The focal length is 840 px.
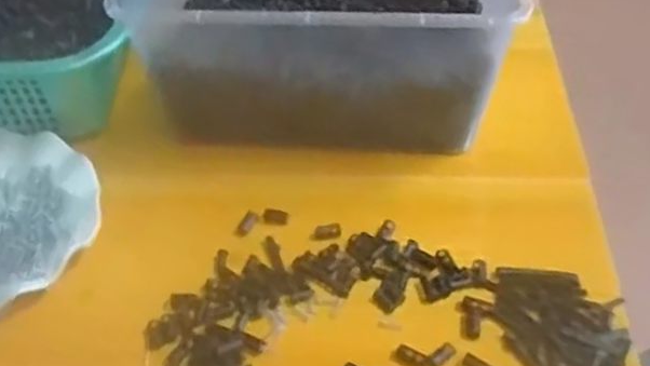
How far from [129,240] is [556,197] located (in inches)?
12.31

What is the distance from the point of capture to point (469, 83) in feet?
2.031

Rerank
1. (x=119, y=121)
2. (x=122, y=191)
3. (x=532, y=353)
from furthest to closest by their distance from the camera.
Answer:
(x=119, y=121) → (x=122, y=191) → (x=532, y=353)

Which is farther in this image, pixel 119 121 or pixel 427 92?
pixel 119 121

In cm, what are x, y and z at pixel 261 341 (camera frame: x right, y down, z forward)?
(-4.1, 10.0, 54.6)

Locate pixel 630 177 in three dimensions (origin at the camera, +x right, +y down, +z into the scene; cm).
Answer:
(51.6, -1.2, 148.3)

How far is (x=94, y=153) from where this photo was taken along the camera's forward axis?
0.649 m

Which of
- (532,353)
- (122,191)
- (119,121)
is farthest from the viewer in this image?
(119,121)

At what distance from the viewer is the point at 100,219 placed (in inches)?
23.74

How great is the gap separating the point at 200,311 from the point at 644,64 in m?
1.168

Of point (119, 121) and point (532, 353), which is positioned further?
point (119, 121)

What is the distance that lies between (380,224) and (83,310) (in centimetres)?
21.4

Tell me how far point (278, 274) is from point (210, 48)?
0.575 feet

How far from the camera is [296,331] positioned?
551mm

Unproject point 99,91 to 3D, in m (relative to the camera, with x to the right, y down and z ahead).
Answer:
(-0.189, -0.077, 0.689)

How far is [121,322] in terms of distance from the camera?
555mm

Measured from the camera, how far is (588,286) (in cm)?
57.5

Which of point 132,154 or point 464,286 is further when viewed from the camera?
point 132,154

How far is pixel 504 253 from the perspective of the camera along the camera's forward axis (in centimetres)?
59.5

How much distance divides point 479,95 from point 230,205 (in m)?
0.200

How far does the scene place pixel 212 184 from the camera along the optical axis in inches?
25.12

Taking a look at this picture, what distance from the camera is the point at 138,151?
654mm

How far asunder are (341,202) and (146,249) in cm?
14.6
